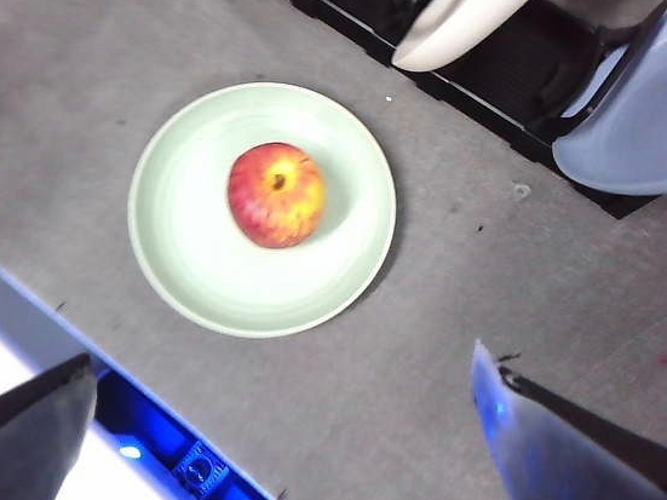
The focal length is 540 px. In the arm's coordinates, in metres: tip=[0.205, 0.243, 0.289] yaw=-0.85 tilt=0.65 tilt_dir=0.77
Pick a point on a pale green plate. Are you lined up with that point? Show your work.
Pale green plate: at (235, 287)
Spot straight below the gripper: (296, 401)
Offset right in the image ≈ -0.047 m
Offset up in the image ≈ 0.084 m
Image right, in the arm's axes = (cos(yaw), sin(yaw)) = (cos(-0.85), sin(-0.85)) = (0.660, -0.751)
Image up, in the arm's axes = (-sin(yaw), cos(yaw)) = (0.751, 0.660)
Move = offset right × image right + offset up × image up = -0.047 × (0.660, -0.751) + 0.084 × (0.751, 0.660) = (0.032, 0.091) m
Target = tip + move = (0.205, 0.243) + (0.032, 0.091) = (0.237, 0.334) m
Distance to move = √(0.032² + 0.091²) = 0.096 m
Lined up (within 0.02 m)? 0.096 ≥ 0.02, so no
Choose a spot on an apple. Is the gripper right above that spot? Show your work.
Apple: at (275, 180)
Spot straight below the gripper: (296, 401)
Offset right in the image ≈ -0.015 m
Offset up in the image ≈ 0.140 m
Image right, in the arm's axes = (cos(yaw), sin(yaw)) = (cos(-0.85), sin(-0.85)) = (0.660, -0.751)
Image up, in the arm's axes = (-sin(yaw), cos(yaw)) = (0.751, 0.660)
Move = offset right × image right + offset up × image up = -0.015 × (0.660, -0.751) + 0.140 × (0.751, 0.660) = (0.095, 0.104) m
Target = tip + move = (0.205, 0.243) + (0.095, 0.104) = (0.300, 0.347) m
Distance to move = √(0.095² + 0.104²) = 0.141 m
Lined up (within 0.02 m)? 0.141 ≥ 0.02, so no
